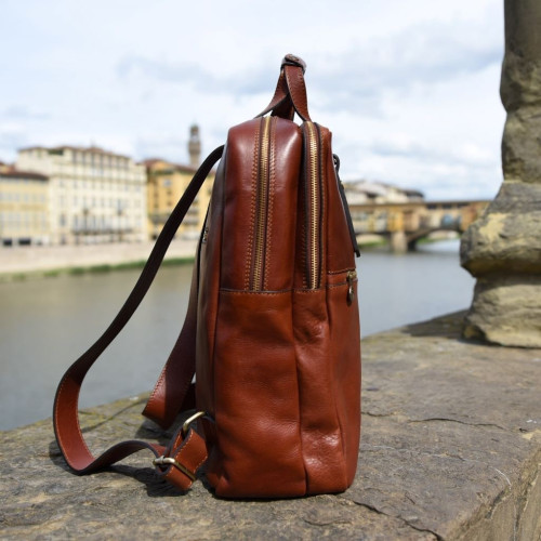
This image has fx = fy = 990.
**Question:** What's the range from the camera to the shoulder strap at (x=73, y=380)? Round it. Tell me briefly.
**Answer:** Somewhere near 104 centimeters.

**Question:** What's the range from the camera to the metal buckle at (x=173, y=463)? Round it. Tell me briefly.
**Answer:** Somewhere near 89 centimeters.

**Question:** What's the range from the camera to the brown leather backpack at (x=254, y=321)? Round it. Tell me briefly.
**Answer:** Somewhere near 88 centimeters.

